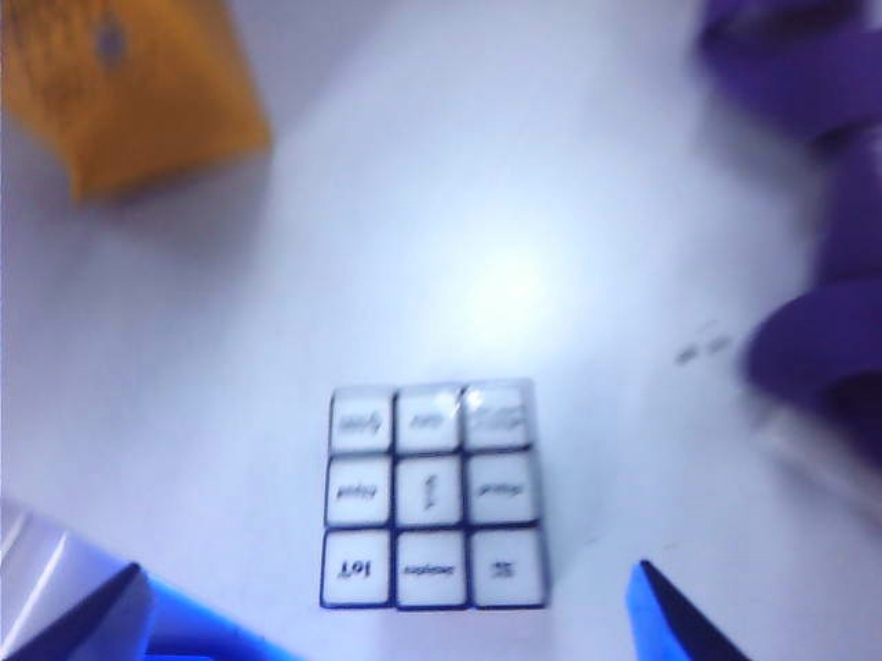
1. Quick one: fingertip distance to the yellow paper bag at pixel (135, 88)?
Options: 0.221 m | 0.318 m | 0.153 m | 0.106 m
0.221 m
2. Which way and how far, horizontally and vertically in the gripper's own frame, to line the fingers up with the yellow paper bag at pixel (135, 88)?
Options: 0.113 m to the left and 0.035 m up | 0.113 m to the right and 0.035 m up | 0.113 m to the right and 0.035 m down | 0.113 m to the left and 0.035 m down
0.113 m to the left and 0.035 m up
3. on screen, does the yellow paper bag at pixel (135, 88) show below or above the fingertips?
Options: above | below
above
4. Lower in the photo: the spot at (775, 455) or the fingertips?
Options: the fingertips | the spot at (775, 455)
the fingertips
